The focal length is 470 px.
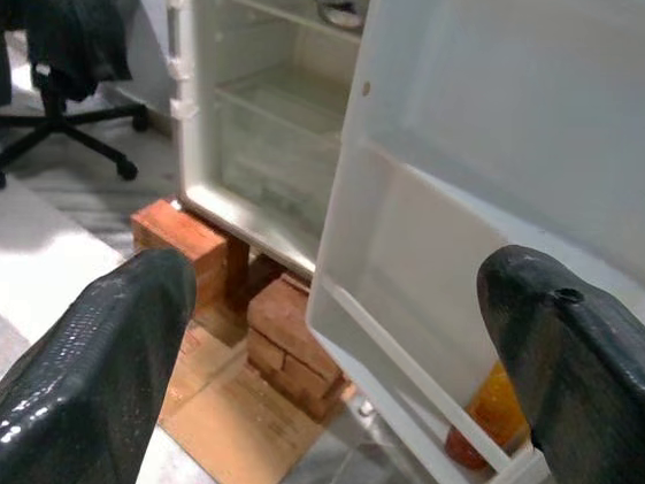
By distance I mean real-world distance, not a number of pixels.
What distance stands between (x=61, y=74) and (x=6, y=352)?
626 millimetres

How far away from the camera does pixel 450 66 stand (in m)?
0.486

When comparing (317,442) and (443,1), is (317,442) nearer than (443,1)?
No

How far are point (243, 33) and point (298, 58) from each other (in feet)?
0.600

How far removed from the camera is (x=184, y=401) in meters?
0.898

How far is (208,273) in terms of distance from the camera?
0.993m

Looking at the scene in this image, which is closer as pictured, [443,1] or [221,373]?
[443,1]

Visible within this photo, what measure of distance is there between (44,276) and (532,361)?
1210 millimetres

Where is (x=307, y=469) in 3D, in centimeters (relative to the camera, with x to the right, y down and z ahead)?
(-2.7, 42.1, 84.6)

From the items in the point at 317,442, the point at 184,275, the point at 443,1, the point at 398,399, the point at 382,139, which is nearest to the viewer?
the point at 184,275

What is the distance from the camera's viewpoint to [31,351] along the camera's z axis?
62 mm

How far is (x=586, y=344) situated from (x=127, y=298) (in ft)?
0.225

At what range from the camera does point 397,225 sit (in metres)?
0.569

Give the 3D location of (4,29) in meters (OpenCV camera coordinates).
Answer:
(-0.737, -0.492, 1.052)

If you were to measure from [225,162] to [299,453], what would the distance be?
61.1cm

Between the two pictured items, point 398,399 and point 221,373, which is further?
point 221,373

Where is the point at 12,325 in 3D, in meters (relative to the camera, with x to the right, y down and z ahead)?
(-0.661, 0.179, 0.960)

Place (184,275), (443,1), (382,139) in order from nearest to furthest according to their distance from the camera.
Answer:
1. (184,275)
2. (443,1)
3. (382,139)

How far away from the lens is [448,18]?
1.518ft

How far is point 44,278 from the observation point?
3.502 feet

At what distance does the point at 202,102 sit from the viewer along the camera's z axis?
0.907 m

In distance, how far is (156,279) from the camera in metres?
0.081

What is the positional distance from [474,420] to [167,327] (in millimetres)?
536
